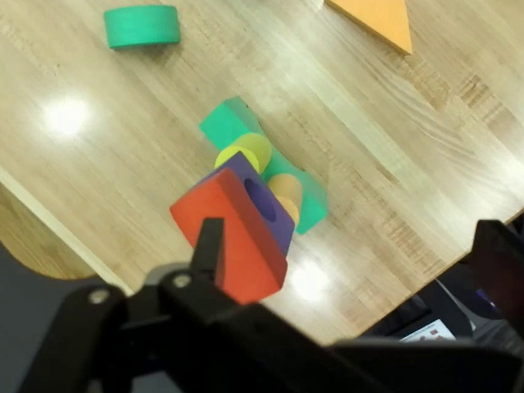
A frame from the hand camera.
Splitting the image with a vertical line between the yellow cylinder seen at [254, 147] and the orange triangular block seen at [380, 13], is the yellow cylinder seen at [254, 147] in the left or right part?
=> Left.
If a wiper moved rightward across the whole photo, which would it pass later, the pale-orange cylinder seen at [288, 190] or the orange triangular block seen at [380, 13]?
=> The orange triangular block.
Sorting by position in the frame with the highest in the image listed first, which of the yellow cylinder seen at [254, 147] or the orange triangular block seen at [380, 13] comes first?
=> The orange triangular block.
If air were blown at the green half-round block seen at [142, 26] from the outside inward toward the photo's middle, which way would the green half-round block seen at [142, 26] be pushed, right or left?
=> Right.
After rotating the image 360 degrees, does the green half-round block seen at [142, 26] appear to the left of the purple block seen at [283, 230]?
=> Yes.
